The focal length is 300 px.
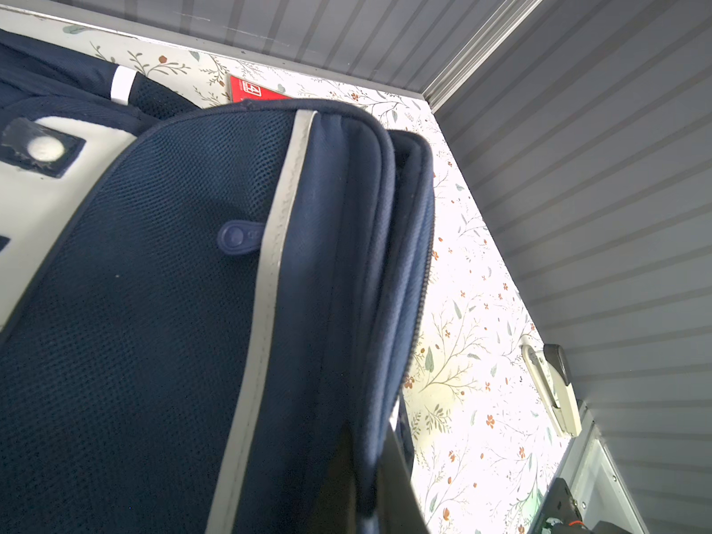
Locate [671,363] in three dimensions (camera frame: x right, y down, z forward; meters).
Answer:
(0.555, 0.158, 0.510)

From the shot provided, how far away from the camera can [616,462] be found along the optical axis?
0.60 meters

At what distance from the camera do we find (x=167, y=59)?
34.5 centimetres

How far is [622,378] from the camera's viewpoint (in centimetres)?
56.7

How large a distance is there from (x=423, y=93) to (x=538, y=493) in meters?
0.76

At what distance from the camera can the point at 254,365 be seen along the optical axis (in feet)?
0.42

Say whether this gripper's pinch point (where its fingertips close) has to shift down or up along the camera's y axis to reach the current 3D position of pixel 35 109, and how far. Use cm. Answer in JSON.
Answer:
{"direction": "up", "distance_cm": 14.5}

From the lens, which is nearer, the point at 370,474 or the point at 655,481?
the point at 370,474

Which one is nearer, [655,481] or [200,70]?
[200,70]

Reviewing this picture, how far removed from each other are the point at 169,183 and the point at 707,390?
0.79 meters

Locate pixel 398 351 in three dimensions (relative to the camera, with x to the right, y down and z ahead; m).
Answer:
(0.012, 0.022, 0.083)

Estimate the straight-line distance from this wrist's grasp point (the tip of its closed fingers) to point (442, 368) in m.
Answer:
0.36

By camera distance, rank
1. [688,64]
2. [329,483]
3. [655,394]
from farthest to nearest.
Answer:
[655,394], [688,64], [329,483]

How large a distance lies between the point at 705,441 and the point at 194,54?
96.0 cm

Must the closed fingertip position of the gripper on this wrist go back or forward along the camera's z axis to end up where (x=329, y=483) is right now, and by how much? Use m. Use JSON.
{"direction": "back", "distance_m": 0.025}

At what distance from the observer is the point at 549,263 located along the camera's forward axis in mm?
618

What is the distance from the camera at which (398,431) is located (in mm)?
282

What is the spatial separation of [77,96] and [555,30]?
2.309 ft

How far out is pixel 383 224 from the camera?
0.10 m

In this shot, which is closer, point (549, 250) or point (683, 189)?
point (683, 189)

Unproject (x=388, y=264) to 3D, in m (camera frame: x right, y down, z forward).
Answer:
(0.010, -0.001, 0.092)

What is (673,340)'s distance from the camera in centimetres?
50.1

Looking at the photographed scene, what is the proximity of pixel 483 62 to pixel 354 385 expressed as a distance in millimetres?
753

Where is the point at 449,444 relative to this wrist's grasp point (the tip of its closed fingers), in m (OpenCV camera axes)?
(0.120, 0.164, 0.289)

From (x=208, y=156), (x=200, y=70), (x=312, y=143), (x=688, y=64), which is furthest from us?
(x=688, y=64)

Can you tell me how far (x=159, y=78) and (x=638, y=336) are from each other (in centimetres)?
82.4

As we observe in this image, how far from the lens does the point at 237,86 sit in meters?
0.39
